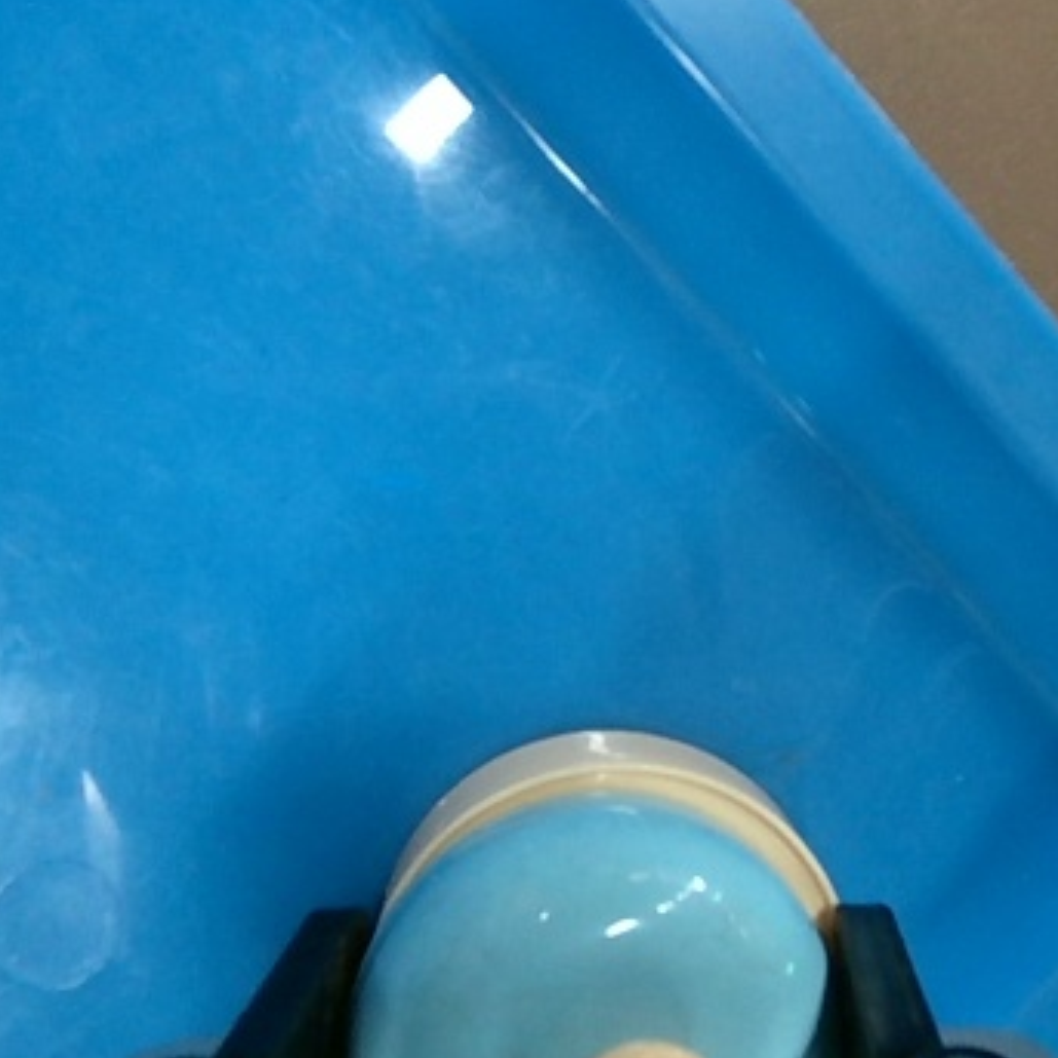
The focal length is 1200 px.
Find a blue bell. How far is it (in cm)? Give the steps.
Pixel: (599, 1028)
Opposite edges: (359, 994), (831, 994)
Size in the image = 831 - 359 = 472 px
Actual size ≈ 5.5 cm
Depth = focal length × actual size / size in the image = 1200 × 5.5 / 472 = 14.0 cm
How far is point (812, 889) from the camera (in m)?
0.152
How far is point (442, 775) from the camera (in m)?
0.157
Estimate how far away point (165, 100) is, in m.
0.145
